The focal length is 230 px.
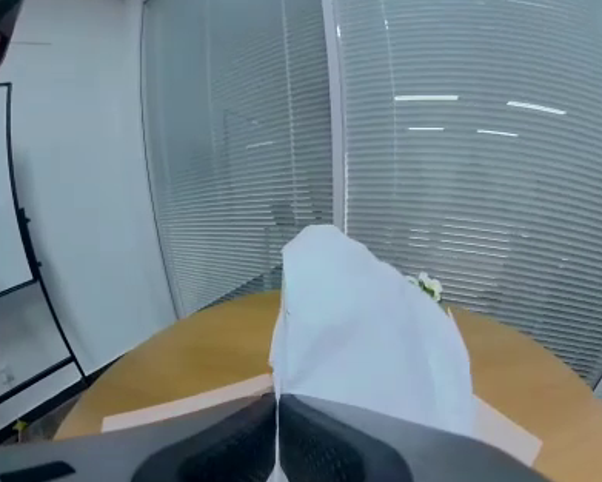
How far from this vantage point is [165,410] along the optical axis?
0.21 meters

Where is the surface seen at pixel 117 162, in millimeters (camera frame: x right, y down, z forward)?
(-1095, -519, 1160)

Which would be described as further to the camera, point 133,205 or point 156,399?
point 133,205

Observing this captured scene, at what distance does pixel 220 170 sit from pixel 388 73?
0.74 m

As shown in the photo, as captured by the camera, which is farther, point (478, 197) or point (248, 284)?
point (248, 284)

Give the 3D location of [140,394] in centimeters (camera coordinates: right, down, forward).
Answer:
(-26.9, 25.6, 28.5)

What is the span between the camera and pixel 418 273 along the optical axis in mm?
712

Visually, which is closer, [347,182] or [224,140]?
[347,182]

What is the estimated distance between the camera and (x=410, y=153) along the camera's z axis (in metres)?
0.67

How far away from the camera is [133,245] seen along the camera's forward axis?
4.171 ft

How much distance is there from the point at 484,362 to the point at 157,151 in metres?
1.60

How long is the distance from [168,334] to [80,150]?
53.05 inches

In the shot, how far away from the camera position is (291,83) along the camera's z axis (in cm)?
77.9

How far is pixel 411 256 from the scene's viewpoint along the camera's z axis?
71.4cm

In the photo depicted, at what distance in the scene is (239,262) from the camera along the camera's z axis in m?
1.03

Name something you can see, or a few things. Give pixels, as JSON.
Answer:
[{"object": "window blinds", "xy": [473, 83]}]

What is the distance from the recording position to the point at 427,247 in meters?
0.69

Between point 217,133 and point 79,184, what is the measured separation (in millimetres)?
907
